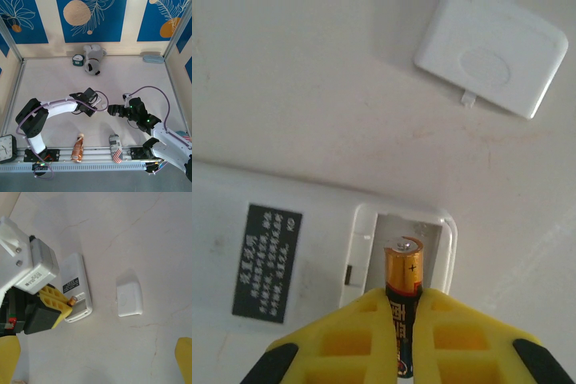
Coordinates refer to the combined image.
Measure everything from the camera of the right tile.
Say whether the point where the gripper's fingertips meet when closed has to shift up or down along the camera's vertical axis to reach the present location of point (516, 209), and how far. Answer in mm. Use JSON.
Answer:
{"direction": "up", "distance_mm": 28}

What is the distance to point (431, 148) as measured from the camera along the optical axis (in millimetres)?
117

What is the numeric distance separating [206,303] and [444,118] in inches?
4.02

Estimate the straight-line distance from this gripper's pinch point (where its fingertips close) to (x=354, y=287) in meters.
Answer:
0.020

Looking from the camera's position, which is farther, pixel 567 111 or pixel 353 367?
pixel 567 111

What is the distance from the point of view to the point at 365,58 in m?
0.115

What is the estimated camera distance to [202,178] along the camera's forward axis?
0.101 metres

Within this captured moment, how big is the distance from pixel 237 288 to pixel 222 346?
3.8cm

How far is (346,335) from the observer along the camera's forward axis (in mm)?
72

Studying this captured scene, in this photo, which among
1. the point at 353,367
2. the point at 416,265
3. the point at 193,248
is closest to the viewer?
the point at 353,367

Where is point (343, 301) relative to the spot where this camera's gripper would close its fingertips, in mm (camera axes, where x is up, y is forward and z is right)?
(-1, 10, -20)

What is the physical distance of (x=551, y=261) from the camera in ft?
0.389

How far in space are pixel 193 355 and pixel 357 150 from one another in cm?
10.1

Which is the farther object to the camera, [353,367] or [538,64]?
[538,64]

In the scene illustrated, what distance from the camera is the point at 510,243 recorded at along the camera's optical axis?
0.388ft

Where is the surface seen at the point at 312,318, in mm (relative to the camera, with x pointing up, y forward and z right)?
(-41, 103, -23)

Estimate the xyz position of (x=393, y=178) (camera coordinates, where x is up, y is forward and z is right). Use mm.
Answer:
(5, 118, 4)

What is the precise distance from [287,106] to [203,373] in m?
0.107

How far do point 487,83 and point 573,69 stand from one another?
3.5 cm

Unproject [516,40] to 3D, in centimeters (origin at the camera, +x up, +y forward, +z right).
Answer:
(5.4, 10.8, 4.7)

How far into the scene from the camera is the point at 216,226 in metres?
0.101

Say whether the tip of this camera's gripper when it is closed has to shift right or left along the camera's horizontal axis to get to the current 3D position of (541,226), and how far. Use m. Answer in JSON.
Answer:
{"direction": "right", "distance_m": 0.054}

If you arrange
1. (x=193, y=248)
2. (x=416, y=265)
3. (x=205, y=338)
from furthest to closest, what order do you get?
1. (x=205, y=338)
2. (x=193, y=248)
3. (x=416, y=265)

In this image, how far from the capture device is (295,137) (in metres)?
0.117

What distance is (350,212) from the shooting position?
0.332ft

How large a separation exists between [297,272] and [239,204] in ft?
0.092

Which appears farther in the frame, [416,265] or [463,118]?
[463,118]
